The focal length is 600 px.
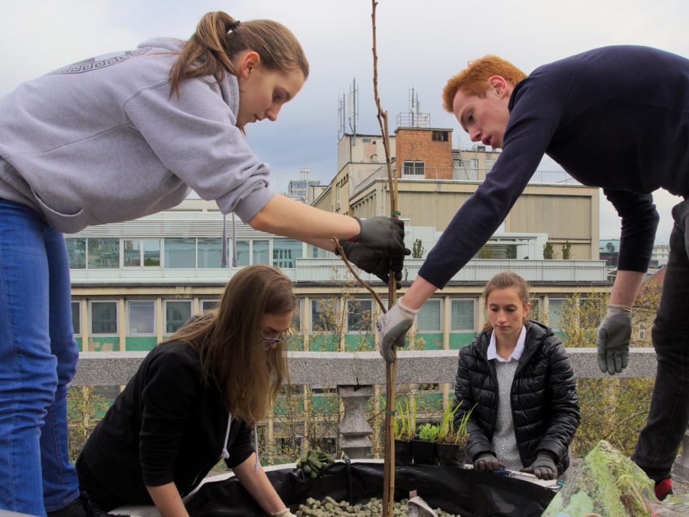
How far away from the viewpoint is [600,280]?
26004 millimetres

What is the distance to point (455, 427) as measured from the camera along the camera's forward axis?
2.72 metres

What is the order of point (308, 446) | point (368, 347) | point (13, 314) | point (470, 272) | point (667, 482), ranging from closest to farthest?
1. point (13, 314)
2. point (667, 482)
3. point (308, 446)
4. point (368, 347)
5. point (470, 272)

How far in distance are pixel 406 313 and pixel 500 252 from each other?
87.8ft

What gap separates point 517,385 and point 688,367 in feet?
3.03

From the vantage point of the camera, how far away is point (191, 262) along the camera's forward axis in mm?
24988

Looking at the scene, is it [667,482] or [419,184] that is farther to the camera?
[419,184]

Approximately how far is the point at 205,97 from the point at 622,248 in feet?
4.99

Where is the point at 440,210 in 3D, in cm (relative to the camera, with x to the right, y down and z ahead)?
(556, -279, 3440)

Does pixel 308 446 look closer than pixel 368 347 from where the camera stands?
Yes

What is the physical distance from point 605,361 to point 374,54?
4.68 feet

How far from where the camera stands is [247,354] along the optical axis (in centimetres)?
189

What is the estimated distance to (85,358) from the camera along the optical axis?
341 centimetres

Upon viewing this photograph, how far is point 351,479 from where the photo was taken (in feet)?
7.55

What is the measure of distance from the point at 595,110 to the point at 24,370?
1.60m

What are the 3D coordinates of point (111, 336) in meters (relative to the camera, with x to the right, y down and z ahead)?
(-9.35, 3.14, 24.14)

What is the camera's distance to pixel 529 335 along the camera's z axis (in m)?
2.80

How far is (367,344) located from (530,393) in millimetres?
4317

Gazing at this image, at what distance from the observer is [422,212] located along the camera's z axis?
34544 millimetres

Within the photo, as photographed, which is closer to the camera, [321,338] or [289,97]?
[289,97]

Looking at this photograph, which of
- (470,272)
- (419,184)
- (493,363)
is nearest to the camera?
(493,363)

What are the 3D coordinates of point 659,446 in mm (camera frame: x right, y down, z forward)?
(1019, 609, 1909)

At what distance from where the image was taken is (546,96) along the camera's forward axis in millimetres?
1563
